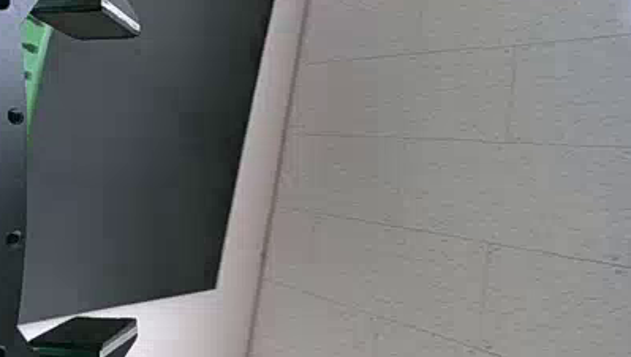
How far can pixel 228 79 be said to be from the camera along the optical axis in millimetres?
1057

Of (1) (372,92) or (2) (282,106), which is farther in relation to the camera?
(2) (282,106)

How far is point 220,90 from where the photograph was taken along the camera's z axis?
3.394ft

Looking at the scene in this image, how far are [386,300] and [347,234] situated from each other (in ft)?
0.825

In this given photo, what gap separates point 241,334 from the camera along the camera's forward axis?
4.218 ft

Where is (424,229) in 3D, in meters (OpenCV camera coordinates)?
(0.340, 0.160, 1.067)

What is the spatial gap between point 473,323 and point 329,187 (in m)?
0.621

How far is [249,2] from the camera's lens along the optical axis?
3.545 ft

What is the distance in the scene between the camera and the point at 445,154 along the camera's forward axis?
1.069 m

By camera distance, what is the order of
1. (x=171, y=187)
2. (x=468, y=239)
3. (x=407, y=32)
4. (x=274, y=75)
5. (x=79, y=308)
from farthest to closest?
(x=274, y=75) > (x=407, y=32) > (x=468, y=239) > (x=171, y=187) > (x=79, y=308)

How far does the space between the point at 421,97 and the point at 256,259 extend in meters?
0.842

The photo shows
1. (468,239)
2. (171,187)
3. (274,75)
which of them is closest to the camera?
(171,187)

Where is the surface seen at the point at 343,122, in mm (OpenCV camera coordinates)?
(105, -207, 1262)

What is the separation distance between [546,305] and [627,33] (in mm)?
735

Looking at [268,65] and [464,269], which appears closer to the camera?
[464,269]

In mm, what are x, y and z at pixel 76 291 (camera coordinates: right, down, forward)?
(-540, 256, 760)

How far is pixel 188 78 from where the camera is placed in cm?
93.7

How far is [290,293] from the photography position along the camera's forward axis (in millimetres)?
1279

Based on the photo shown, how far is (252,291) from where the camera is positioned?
1314 mm

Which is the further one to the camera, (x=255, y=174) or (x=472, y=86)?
(x=255, y=174)

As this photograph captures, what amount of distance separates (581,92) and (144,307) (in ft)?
4.315

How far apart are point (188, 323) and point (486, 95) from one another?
1.154 m

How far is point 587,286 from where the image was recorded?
2.783 feet
